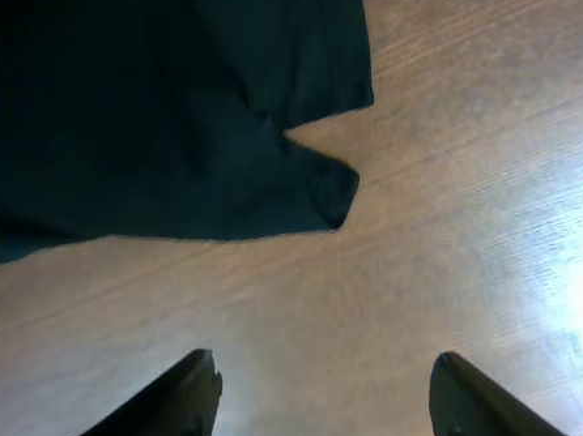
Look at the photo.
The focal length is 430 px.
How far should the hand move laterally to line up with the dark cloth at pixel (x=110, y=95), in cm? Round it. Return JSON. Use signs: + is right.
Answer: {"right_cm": -11}
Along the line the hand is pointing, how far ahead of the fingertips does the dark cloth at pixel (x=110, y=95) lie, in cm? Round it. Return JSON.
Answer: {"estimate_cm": 14}
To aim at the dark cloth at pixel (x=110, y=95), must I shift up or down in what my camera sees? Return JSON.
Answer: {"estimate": "up"}
